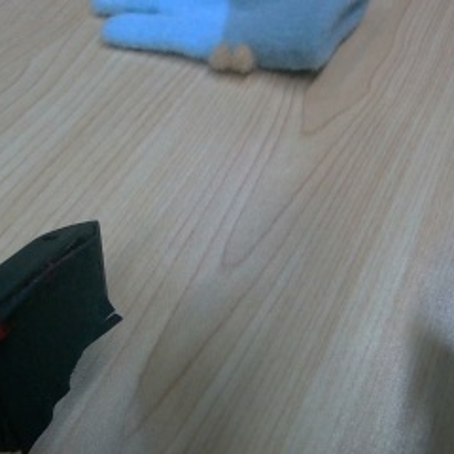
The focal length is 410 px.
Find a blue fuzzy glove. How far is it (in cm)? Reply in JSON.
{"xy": [241, 33], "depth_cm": 16.3}
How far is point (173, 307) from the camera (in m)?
0.116
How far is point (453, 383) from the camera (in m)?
0.101
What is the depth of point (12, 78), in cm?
17.8
